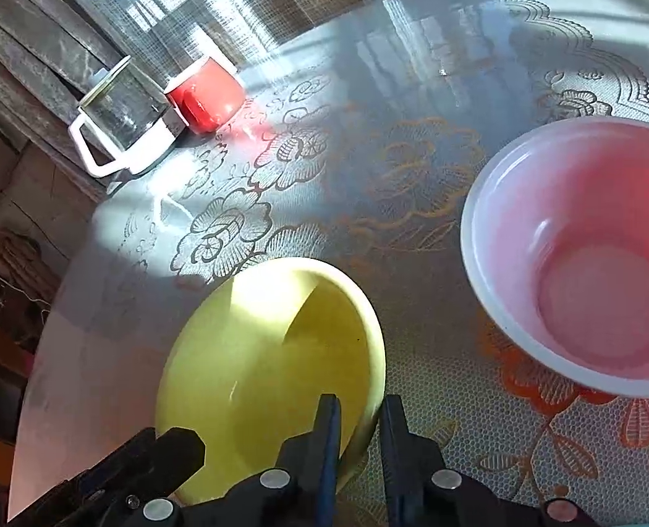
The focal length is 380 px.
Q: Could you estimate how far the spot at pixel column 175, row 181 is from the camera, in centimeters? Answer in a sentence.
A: The camera is separated from the spot at pixel column 175, row 181 by 45.0 cm.
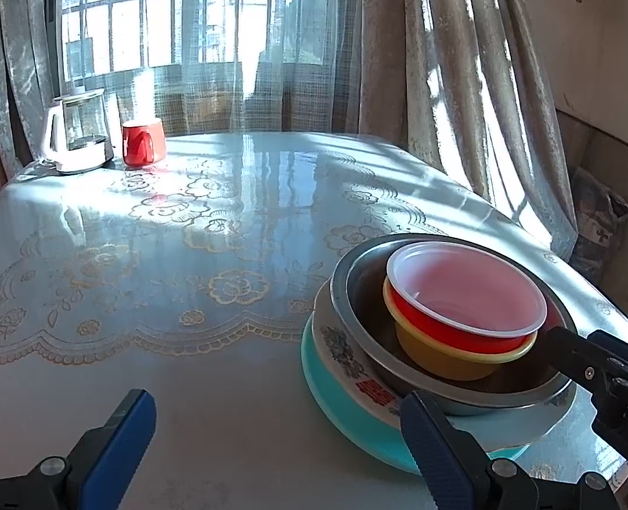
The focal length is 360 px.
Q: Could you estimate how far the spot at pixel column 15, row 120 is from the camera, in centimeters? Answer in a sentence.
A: The camera is separated from the spot at pixel column 15, row 120 by 75.7 cm.
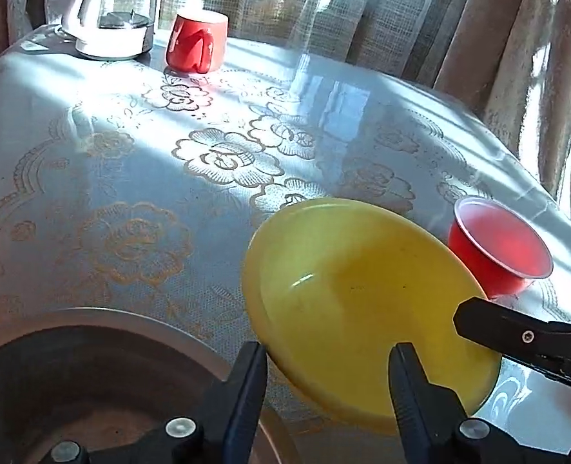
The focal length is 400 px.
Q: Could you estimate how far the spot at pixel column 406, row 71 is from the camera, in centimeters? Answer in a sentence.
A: The camera is separated from the spot at pixel column 406, row 71 by 107.9 cm.
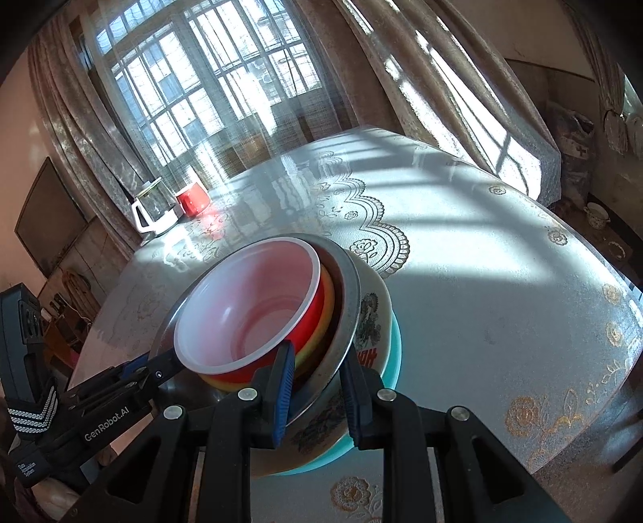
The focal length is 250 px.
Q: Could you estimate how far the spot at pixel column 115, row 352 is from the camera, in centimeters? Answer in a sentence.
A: The camera is separated from the spot at pixel column 115, row 352 by 33.1 cm.
